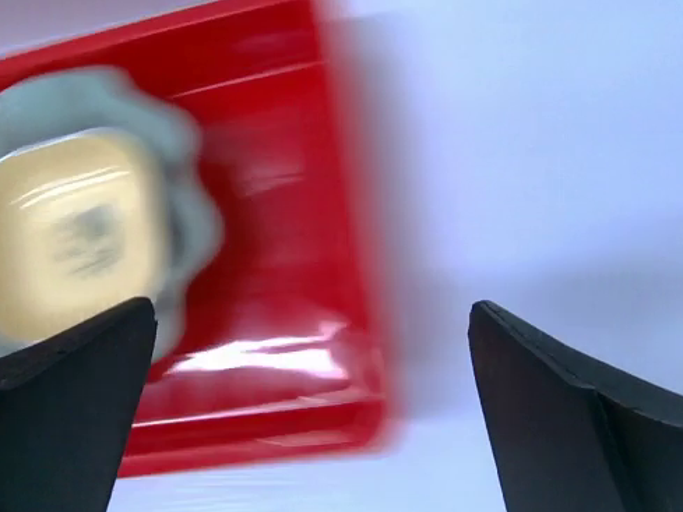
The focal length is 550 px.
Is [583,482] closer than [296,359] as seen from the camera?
Yes

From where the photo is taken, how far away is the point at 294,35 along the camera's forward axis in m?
0.376

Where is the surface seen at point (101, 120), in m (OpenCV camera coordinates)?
(-0.165, -0.093, 0.370)

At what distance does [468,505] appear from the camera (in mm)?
359

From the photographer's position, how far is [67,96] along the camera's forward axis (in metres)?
0.372

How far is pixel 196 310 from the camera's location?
0.403 metres

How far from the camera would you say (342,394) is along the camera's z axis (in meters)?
0.377

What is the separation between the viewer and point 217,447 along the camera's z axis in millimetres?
331

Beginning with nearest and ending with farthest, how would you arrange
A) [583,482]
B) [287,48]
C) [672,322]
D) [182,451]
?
[583,482]
[182,451]
[672,322]
[287,48]

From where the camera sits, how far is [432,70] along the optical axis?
0.400m

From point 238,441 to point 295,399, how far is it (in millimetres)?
58

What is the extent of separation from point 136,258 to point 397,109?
214 millimetres

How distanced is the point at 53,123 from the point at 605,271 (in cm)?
39.1

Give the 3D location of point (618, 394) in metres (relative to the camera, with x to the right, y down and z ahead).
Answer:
(0.042, 0.021, 0.084)

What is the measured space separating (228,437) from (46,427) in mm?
275

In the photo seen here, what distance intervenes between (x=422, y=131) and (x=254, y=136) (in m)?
0.126

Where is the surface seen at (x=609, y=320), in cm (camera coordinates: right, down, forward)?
(17.5, 4.2, 36.0)

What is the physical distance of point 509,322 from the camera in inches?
4.82

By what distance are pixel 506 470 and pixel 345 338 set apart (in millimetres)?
263

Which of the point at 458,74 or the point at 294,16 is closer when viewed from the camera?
the point at 294,16

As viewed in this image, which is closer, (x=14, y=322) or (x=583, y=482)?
(x=583, y=482)

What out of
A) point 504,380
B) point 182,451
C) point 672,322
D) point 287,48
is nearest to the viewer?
point 504,380

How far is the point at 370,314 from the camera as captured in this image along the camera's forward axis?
38.2 cm
